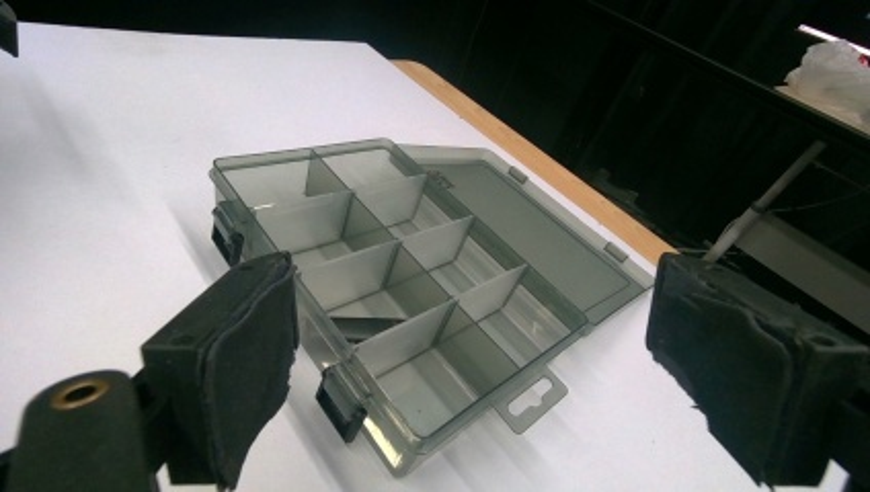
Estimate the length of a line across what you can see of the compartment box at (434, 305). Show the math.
Physical span ≈ 22.2 cm
Edges: (244, 156), (555, 401)
Span in the image = √((555 − 244)² + (401 − 156)²) = 396 px
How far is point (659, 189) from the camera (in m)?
1.79
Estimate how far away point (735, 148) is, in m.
1.54
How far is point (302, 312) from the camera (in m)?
0.21
